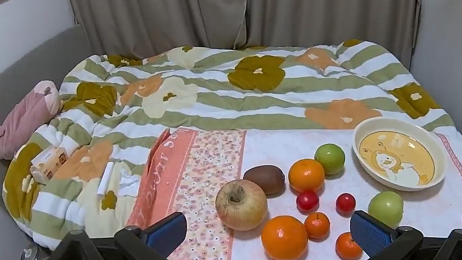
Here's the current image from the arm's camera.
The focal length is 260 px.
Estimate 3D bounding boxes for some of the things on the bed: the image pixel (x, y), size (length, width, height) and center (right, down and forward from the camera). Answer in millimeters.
- red cherry tomato: [345, 203]; [25, 23, 28]; [167, 112, 337] mm
- orange fruit: [304, 175]; [52, 47, 43]; [117, 78, 381] mm
- green apple: [331, 156]; [47, 36, 46]; [163, 53, 401] mm

